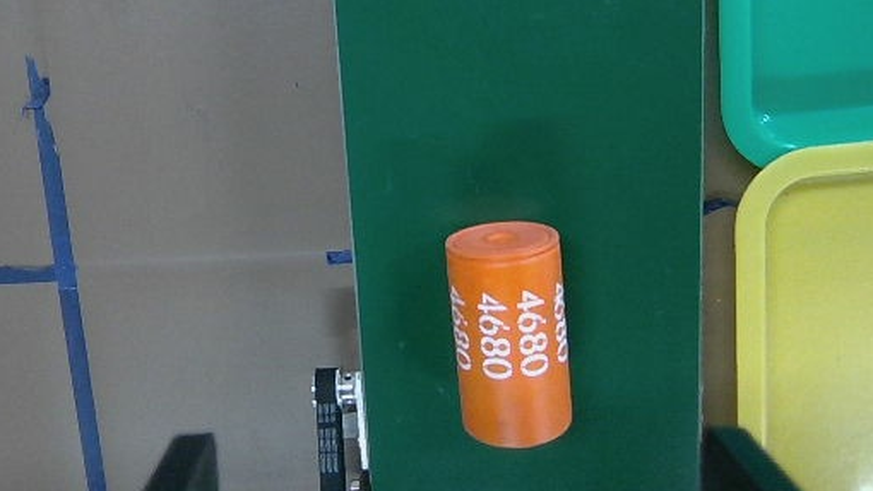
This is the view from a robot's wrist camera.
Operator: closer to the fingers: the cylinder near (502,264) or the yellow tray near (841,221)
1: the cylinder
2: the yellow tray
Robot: 1: the cylinder
